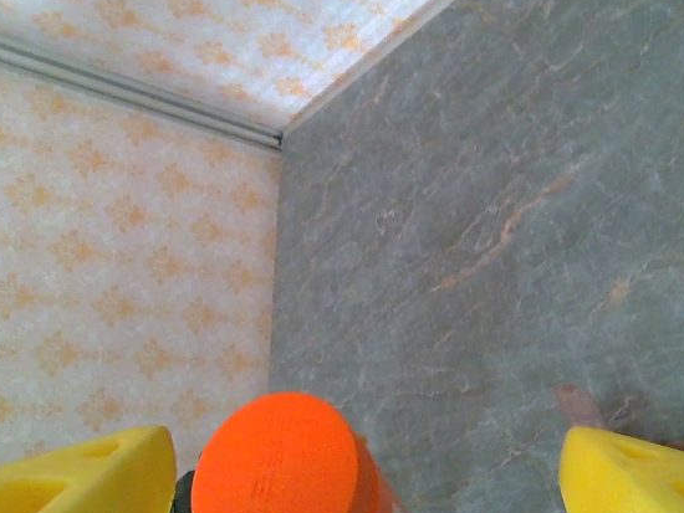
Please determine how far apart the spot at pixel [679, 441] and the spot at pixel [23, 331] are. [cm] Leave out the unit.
72.4
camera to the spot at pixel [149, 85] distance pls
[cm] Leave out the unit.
78.3
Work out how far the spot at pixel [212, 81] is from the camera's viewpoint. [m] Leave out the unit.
0.770
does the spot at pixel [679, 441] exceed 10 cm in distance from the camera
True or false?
true
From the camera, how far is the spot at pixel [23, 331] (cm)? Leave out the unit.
65.1
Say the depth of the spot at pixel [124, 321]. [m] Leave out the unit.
0.722
